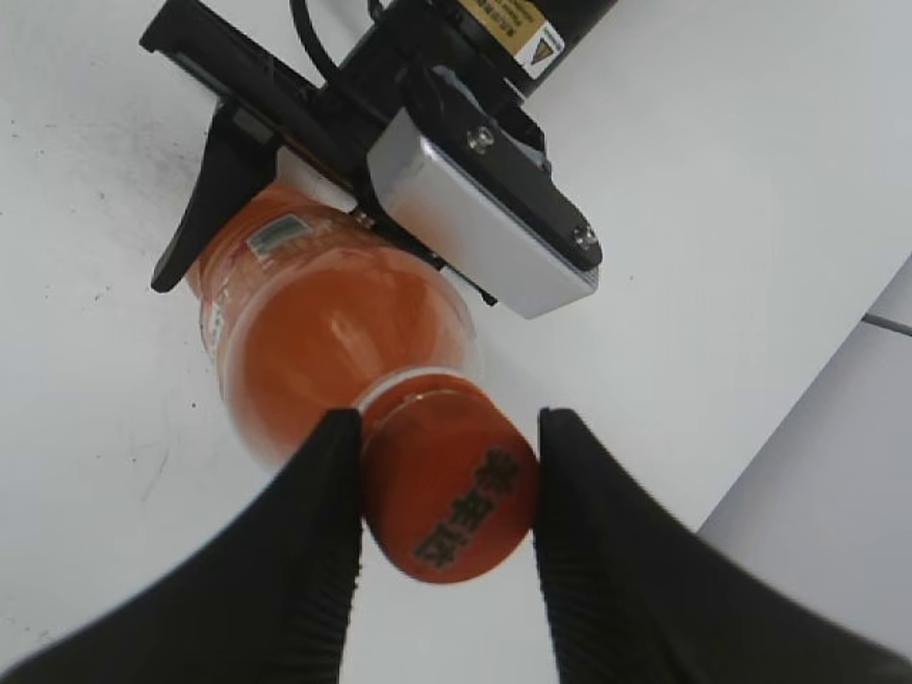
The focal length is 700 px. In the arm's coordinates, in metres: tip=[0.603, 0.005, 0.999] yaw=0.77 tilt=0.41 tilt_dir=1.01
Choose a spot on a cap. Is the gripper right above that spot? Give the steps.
Cap: at (452, 496)
Where the gripper would land: (452, 463)
Offset right in the image ~ -0.006 m
Offset up in the image ~ 0.003 m
Image right, in the arm's axes = (cos(yaw), sin(yaw)) = (cos(0.77), sin(0.77)) = (0.718, 0.696)
Image up, in the arm's axes = (-sin(yaw), cos(yaw)) = (-0.696, 0.718)
Move = offset right * image right + offset up * image up = -0.006 * (0.718, 0.696) + 0.003 * (-0.696, 0.718) = (-0.006, -0.002) m
Goal = tip + move = (0.603, 0.005) + (-0.006, -0.002) = (0.597, 0.003) m
Distance to move = sqrt((-0.006)**2 + (-0.002)**2) = 0.006 m
Lined up (within 0.02 m)? 0.006 < 0.02, so yes
